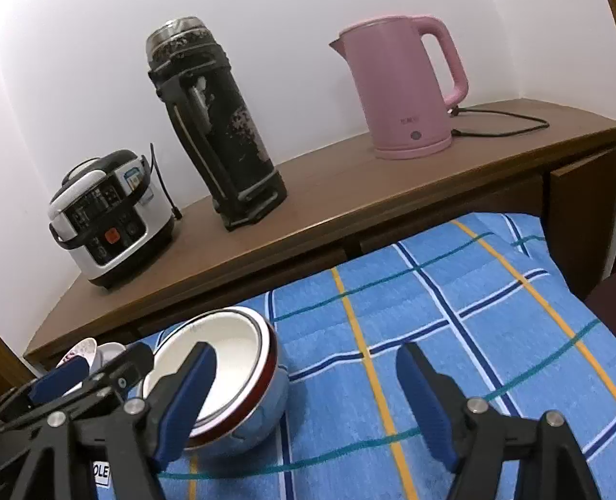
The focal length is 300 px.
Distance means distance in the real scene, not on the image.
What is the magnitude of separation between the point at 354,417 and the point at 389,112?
1.345 ft

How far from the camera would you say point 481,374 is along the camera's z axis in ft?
0.557

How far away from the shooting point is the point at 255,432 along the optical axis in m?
0.160

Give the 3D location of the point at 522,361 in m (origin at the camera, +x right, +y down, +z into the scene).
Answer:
(0.157, 0.078, 0.160)

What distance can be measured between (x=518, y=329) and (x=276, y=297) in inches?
9.87

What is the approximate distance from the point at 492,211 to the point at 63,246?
0.680 metres

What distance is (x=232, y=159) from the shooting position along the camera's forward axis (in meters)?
0.385

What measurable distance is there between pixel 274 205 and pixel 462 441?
0.407 meters

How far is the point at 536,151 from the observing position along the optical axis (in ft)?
1.051

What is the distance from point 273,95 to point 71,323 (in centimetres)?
64.7

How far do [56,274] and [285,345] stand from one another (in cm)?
73.7

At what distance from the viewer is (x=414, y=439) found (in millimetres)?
151

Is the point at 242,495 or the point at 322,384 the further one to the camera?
the point at 322,384

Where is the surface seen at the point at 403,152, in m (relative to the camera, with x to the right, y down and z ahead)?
(0.148, -0.154, 0.427)

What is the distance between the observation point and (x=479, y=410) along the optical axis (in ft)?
0.219

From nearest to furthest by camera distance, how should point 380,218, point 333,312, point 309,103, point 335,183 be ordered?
1. point 333,312
2. point 380,218
3. point 335,183
4. point 309,103

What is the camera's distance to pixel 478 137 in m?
0.420

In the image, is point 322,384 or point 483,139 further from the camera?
point 483,139

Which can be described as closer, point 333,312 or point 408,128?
point 333,312

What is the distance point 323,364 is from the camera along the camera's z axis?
229 mm

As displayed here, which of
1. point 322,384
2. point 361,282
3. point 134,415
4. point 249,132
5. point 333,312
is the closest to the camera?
point 134,415

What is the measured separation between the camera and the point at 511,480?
0.323 ft

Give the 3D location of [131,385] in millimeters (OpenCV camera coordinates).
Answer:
(-91, 68, 119)
